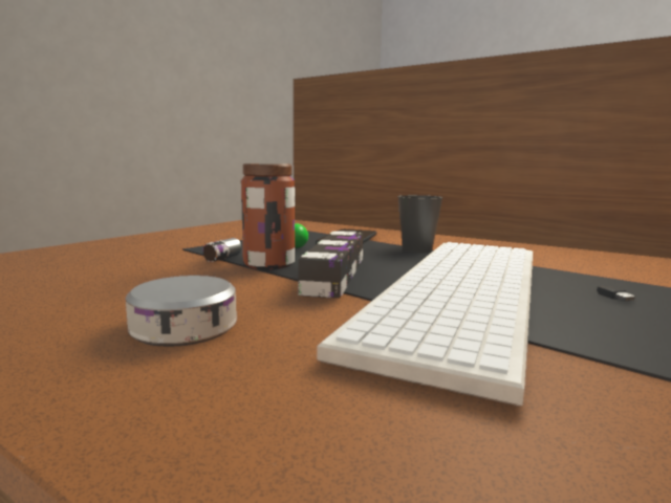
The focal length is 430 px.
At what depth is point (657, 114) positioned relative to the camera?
761 mm

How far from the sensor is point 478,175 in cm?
94.2

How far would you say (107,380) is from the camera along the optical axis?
0.900 ft

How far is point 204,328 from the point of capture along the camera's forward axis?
329mm

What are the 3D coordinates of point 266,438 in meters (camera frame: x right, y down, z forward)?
(-0.035, 0.095, 0.219)

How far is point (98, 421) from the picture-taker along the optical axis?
23.1 centimetres

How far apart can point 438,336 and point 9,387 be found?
27.4 cm

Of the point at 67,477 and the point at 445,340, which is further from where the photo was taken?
the point at 445,340

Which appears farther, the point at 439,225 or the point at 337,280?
the point at 439,225

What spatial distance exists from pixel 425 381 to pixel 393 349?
28 mm

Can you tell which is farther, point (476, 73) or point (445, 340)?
point (476, 73)

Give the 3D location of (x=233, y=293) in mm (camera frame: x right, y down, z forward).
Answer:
(-84, 35, 356)

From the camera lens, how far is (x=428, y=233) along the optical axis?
661 mm

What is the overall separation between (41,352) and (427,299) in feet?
1.014

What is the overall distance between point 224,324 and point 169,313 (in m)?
0.045

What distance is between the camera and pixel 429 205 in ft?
2.123

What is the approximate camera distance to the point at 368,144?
3.518 ft
